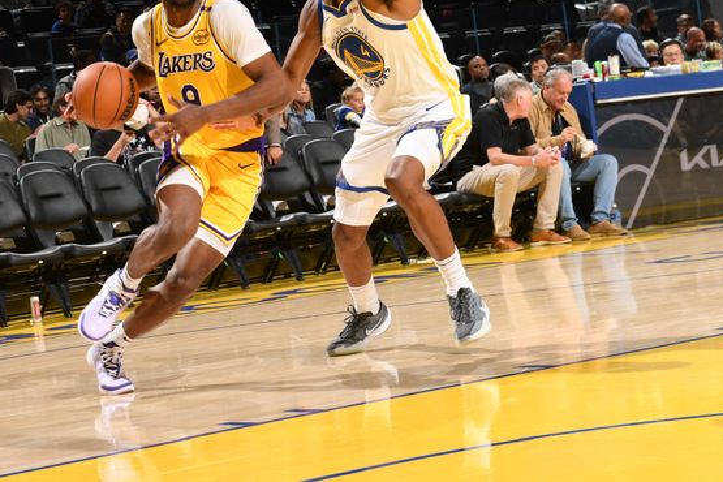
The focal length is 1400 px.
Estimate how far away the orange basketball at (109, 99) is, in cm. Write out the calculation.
Edge pixels: (104, 61), (104, 129)
Physical size ≈ 27.6 cm
Apparent size = 129 - 61 = 68 px
Depth = focal length · physical size / apparent size = 1400 · 27.6 / 68 = 568.2 cm
